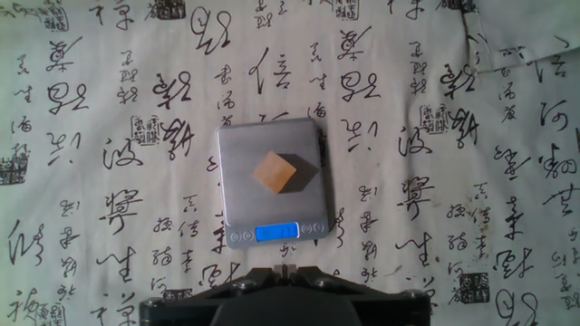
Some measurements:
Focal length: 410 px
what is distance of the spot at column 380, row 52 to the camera Roughly 43.9 centimeters
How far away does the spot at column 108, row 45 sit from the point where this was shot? Roughly 42.8 centimeters
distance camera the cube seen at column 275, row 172 Roughly 38.2 centimeters
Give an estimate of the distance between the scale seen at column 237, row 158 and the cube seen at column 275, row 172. Roughly 5.3 centimeters
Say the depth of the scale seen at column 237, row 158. Roughly 41.4 centimeters
